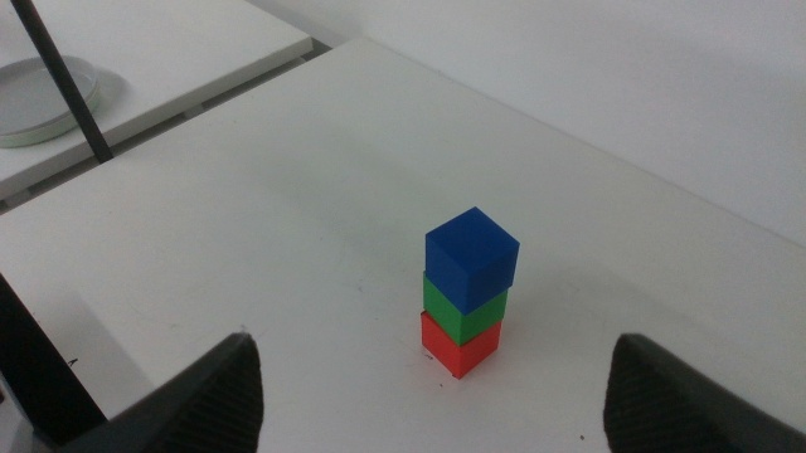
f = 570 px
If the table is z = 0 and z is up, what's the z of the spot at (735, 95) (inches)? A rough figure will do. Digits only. 5
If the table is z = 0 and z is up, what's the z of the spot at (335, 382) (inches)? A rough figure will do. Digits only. 0
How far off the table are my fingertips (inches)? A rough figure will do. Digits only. 14
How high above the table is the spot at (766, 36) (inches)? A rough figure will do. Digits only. 8
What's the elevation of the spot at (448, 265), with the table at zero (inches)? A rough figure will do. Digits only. 5
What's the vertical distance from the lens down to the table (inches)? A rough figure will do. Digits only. 18
